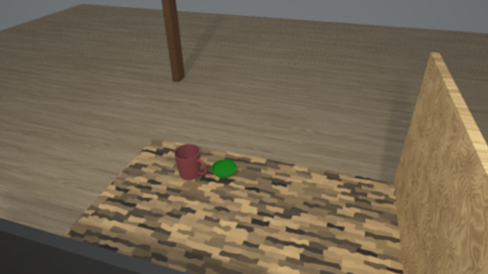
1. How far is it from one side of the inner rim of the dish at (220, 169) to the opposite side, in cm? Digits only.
8.3
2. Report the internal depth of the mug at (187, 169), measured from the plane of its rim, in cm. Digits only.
8.8
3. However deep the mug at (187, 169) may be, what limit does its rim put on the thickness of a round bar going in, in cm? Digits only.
7.8
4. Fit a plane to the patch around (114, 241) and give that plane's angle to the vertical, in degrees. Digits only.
90
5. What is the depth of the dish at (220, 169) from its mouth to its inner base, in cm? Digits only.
1.1
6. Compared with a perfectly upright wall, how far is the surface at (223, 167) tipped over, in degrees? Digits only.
89
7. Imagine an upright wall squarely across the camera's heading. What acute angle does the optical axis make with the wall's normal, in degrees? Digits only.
36
